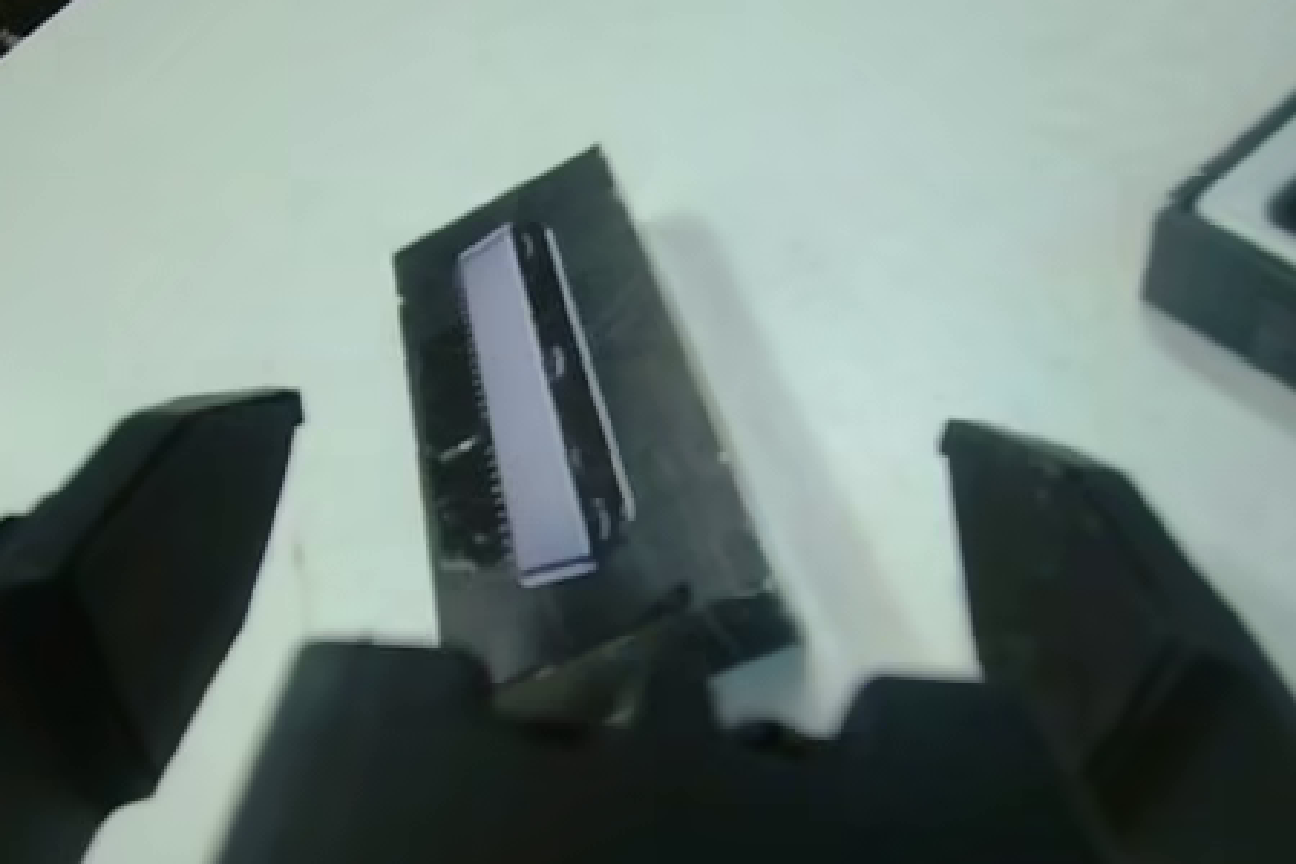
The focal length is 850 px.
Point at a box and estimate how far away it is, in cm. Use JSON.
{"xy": [588, 525], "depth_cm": 13.3}
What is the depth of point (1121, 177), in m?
0.160
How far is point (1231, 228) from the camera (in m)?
0.124
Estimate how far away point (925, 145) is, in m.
0.183
